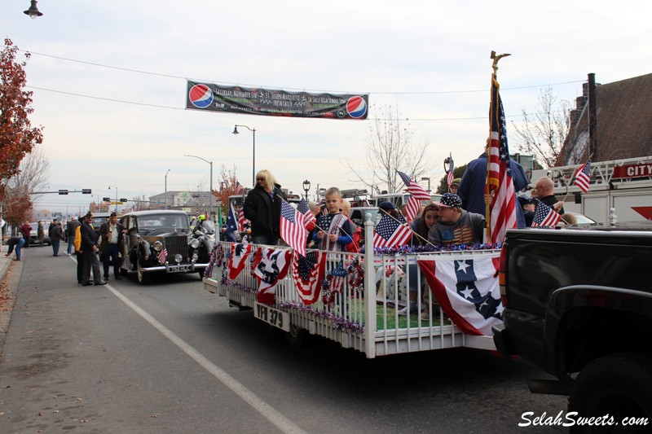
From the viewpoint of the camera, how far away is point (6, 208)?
42.8 m

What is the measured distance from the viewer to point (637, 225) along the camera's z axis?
3.60 m

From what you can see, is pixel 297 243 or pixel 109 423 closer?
pixel 109 423

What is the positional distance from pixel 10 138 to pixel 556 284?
13006 mm

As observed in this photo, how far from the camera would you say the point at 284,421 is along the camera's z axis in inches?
185

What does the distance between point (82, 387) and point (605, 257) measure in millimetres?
5309

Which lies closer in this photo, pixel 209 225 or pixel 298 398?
pixel 298 398

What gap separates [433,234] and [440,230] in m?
0.09

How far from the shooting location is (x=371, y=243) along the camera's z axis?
15.7 ft

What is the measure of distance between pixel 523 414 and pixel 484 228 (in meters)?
2.21

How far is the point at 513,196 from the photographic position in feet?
19.6

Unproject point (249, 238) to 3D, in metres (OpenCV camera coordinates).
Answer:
(-1.28, 0.35, 9.31)

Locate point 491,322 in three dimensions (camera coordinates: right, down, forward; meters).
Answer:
(1.51, 0.96, 5.06)

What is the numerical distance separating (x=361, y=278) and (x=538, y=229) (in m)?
1.76

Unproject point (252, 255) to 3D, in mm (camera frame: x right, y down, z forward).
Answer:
(-1001, 520, 7543)

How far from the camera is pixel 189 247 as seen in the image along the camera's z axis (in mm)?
15406

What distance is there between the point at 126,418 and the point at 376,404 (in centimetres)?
223

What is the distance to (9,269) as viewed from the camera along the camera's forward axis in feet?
70.1

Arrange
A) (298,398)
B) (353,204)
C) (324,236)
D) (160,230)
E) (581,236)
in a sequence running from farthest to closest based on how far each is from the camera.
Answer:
(353,204)
(160,230)
(324,236)
(298,398)
(581,236)

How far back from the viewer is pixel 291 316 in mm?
6375

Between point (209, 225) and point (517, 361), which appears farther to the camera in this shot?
point (209, 225)

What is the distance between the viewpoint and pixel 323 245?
6.87 metres

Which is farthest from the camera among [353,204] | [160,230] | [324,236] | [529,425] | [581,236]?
[353,204]
